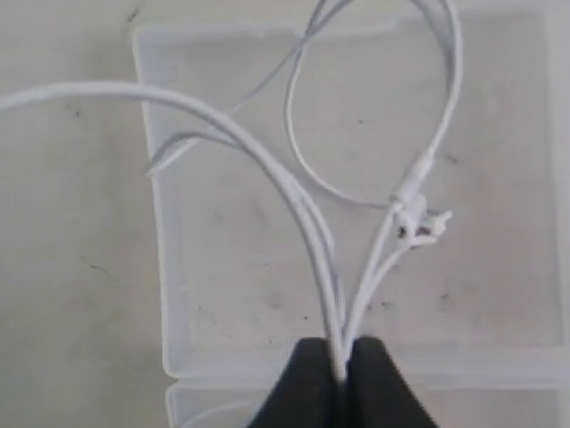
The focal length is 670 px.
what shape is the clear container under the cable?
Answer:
It's roughly square with rounded corners.
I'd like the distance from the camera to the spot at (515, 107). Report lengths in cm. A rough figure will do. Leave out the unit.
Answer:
18
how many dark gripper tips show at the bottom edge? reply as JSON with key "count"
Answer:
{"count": 2}
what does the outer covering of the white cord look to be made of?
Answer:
Plastic or rubber
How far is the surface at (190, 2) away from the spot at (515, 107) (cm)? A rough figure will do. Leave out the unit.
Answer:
10
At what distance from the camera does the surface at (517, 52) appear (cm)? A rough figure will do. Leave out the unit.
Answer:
18
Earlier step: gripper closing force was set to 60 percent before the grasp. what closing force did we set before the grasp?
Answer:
60 percent
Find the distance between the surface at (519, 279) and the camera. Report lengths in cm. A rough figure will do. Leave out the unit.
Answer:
19
